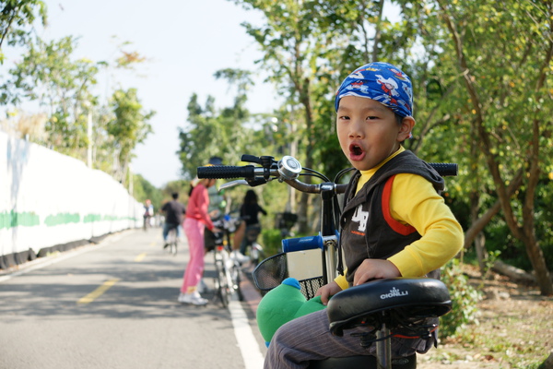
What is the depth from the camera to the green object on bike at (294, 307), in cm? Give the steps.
Edges: (261, 336), (320, 297)
Physical span across the line of sight ≈ 25.6 cm
Apparent span = √((320 − 261)² + (336 − 297)²) = 71 px
Focal length ≈ 680 px
Distance from the camera = focal length × physical span / apparent span = 680 × 25.6 / 71 = 245.2 cm
